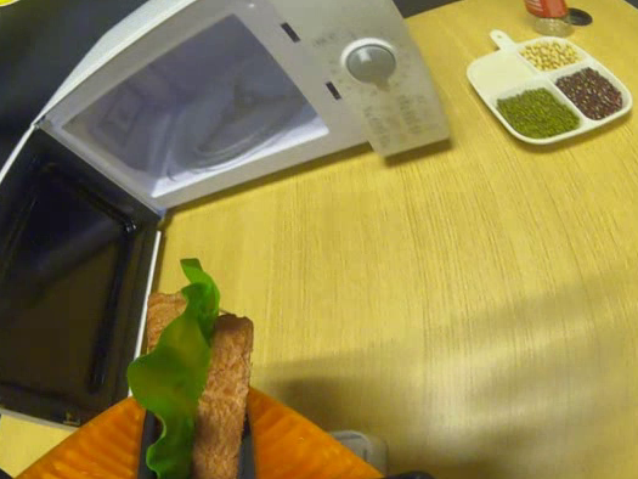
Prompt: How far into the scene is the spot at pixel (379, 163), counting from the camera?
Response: About 40.0 centimetres.

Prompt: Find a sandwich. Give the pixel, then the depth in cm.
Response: (203, 392), 11.4 centimetres

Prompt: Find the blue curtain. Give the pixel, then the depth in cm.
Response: There isn't a blue curtain in this view.

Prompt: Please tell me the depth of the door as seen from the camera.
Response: About 27.6 centimetres.

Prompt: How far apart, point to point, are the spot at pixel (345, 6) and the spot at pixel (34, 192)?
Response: About 34.7 centimetres.

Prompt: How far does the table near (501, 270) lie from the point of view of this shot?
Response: About 28.4 centimetres.

